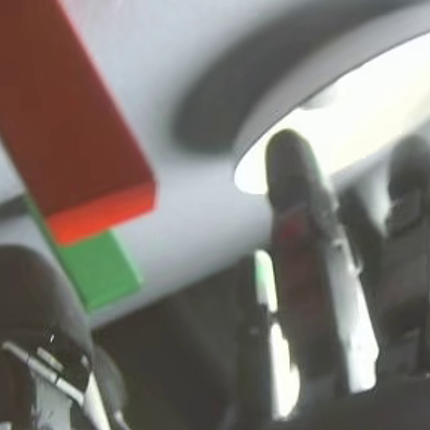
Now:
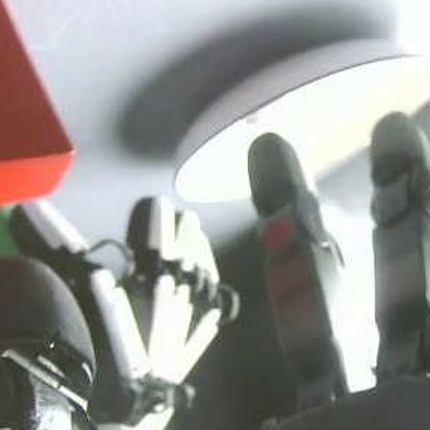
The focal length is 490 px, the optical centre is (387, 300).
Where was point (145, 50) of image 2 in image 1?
[179, 57]
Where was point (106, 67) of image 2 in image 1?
[144, 81]
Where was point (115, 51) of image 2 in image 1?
[149, 64]
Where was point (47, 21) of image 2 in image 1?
hidden
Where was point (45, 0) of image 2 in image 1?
hidden
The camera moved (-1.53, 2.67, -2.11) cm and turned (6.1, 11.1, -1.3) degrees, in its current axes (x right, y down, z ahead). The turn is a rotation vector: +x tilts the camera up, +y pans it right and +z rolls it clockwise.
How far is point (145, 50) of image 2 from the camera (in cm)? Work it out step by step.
In image 1: (179, 57)
Lens distortion: small
With the camera's turn undone = (179, 57) rotated by (-6.1, -11.1, 1.3) degrees = (75, 91)
Parallax in x = 75 − 145 = -70 px
Pixels from centre = 75 − 387 = -312 px
Depth = (focal length × move right − pixels from centre × move ahead) ÷ parallax = (490 × (-1.53) − (-312) × (-2.11)) ÷ (-70) = (-749.7 − 658.32) ÷ (-70) = -1408.02 ÷ (-70) = 20.1 cm
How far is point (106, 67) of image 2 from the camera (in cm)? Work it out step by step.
In image 1: (144, 81)
Lens distortion: small
With the camera's turn undone = (144, 81) rotated by (-6.1, -11.1, 1.3) degrees = (31, 112)
Parallax in x = 31 − 106 = -75 px
Pixels from centre = 31 − 387 = -356 px
Depth = (focal length × move right − pixels from centre × move ahead) ÷ parallax = (490 × (-1.53) − (-356) × (-2.11)) ÷ (-75) = (-749.7 − 751.16) ÷ (-75) = -1500.86 ÷ (-75) = 20.0 cm
